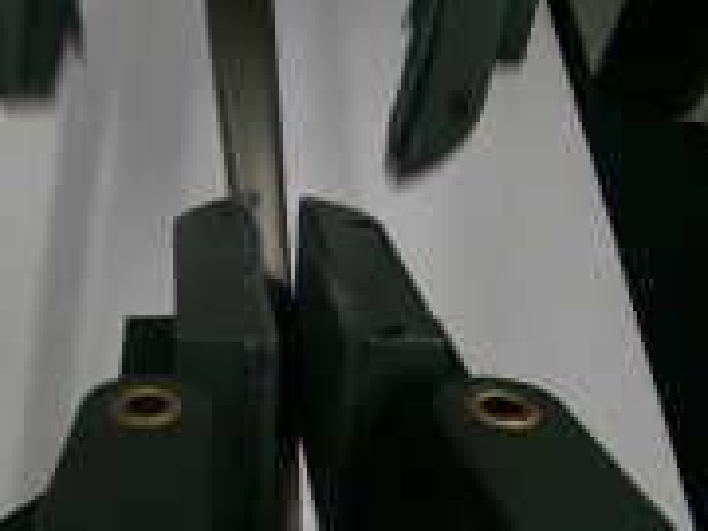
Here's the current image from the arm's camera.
<question>Tell which is farther away: the point at column 521, row 112 or the metal utensil handle at column 241, row 41.</question>
<answer>the point at column 521, row 112</answer>
<question>what is distance between the metal utensil handle at column 241, row 41 and the point at column 112, row 9</question>
<answer>about 149 mm</answer>
<question>Estimate the real-world distance between the point at column 143, row 190 and the point at column 627, row 218.</question>
<answer>about 197 mm</answer>
<question>Does the point at column 296, row 21 lie beyond 100 mm of the camera?</question>
<answer>yep</answer>
<question>How far is the point at column 521, row 112 away from the point at column 296, row 21?</question>
<answer>about 71 mm</answer>
